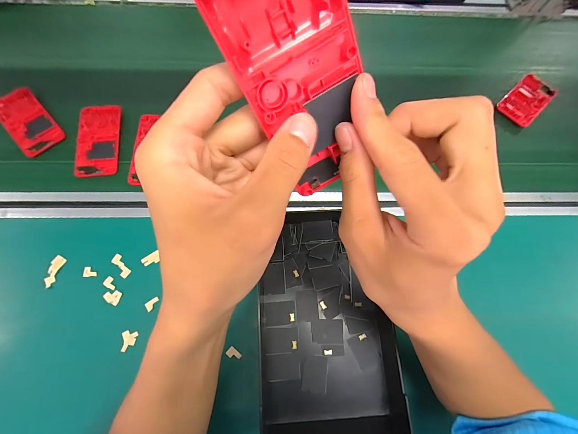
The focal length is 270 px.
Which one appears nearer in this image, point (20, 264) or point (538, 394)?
point (538, 394)

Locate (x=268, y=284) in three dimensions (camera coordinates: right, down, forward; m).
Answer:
(-0.028, 0.090, 0.365)

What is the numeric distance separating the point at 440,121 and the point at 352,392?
33.1 centimetres

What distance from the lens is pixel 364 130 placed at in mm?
138

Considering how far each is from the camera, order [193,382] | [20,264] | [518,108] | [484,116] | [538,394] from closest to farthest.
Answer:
1. [484,116]
2. [193,382]
3. [538,394]
4. [518,108]
5. [20,264]

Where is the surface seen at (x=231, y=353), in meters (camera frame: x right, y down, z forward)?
(-0.074, 0.175, 0.349)

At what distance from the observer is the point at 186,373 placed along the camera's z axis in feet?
0.604

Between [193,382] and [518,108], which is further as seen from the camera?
[518,108]

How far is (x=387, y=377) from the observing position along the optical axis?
34.3 cm

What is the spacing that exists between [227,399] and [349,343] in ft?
0.544

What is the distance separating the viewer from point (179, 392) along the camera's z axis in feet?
0.633

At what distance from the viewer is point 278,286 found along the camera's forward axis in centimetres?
36.4

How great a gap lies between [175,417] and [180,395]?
2.4 centimetres

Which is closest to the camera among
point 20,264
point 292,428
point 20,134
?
point 292,428

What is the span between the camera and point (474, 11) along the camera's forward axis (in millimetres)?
568

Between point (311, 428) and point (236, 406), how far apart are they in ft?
0.312

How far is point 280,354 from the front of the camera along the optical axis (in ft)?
1.127

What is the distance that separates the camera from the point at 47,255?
885mm

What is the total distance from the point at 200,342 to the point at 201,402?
0.313 feet

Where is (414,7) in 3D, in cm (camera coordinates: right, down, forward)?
(26.4, -43.9, 56.9)

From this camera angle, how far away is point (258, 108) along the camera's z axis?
13.9 centimetres

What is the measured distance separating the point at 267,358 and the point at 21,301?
92.6cm

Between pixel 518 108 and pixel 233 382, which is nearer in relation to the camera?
pixel 233 382
